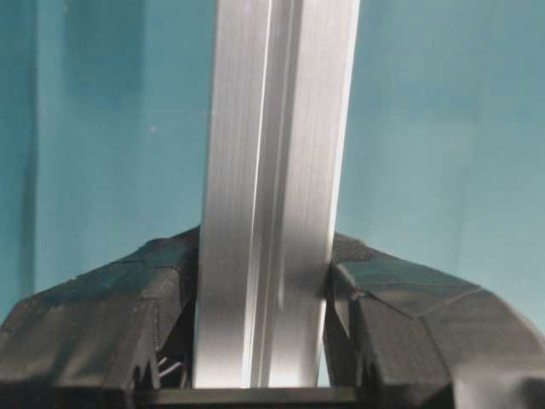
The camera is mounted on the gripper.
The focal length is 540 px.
Prompt: Is the point at column 129, row 184 in excess of 100 centimetres from the lens?
Response: no

Prompt: Is the point at column 68, row 42 in excess of 20 centimetres from the lens?
Response: yes

Prompt: Is the point at column 433, row 135 in excess of 90 centimetres from the lens?
Response: no

Prompt: Is the point at column 262, row 199 in excess of 17 centimetres from the lens?
Response: no

Prompt: Is the point at column 244, row 40 in excess of 8.1 centimetres from the lens?
Response: yes

